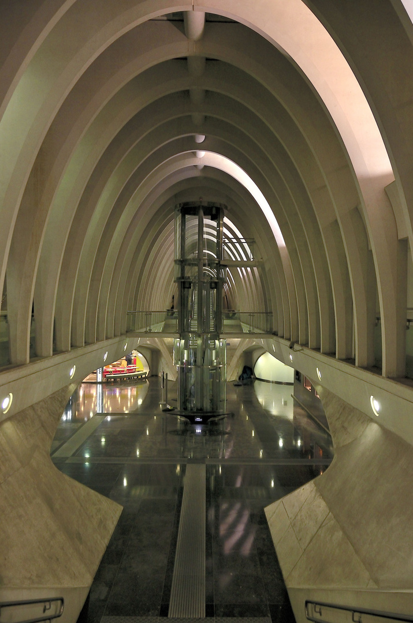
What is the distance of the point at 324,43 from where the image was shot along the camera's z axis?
8.23 meters

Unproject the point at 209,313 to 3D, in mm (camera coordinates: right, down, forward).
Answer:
(135, 94, 21328)

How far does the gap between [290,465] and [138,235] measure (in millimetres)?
12243

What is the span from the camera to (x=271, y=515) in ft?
35.6

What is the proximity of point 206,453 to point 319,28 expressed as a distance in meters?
12.9

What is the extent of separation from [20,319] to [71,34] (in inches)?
204

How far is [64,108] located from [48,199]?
6.30 feet

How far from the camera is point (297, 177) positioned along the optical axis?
12.7 m

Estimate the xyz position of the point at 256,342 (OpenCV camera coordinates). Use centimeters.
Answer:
(308, 192, 2838)

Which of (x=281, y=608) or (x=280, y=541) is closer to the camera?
(x=281, y=608)

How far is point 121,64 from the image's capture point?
961cm

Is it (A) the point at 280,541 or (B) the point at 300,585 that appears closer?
(B) the point at 300,585

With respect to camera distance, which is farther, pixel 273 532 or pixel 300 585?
pixel 273 532

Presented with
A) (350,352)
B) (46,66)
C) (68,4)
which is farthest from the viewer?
(350,352)

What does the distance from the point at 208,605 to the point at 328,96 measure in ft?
29.7

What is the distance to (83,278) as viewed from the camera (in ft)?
46.7

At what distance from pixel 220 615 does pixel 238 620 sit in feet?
1.00

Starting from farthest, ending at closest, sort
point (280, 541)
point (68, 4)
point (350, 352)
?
point (350, 352) > point (280, 541) > point (68, 4)

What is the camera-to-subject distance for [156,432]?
18500mm

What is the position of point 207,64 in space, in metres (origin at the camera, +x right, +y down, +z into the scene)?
(0.03, -6.74, 12.48)

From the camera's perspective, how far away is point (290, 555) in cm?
877

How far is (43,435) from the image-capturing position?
9.70 meters

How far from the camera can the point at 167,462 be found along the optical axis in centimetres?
1492
